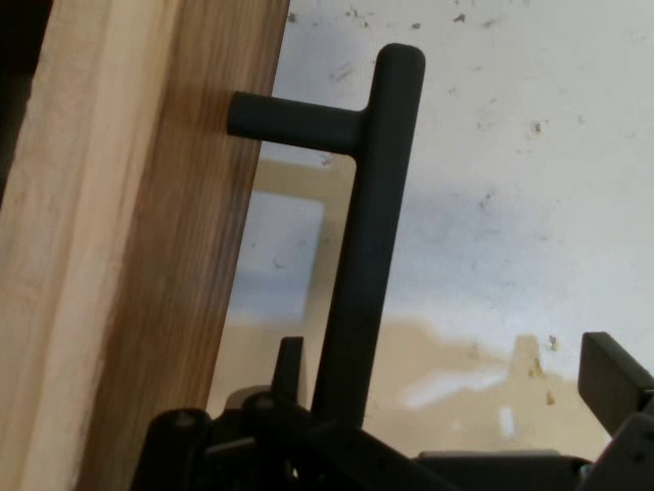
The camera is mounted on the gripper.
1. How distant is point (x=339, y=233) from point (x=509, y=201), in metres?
0.068 metres
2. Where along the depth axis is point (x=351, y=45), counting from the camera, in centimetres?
26.1 centimetres
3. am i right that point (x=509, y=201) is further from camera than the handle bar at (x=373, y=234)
yes
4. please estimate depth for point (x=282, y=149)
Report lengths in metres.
0.257 metres
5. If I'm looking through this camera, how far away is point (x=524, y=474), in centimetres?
10.7 centimetres
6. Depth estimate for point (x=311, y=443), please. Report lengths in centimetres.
10.8 centimetres
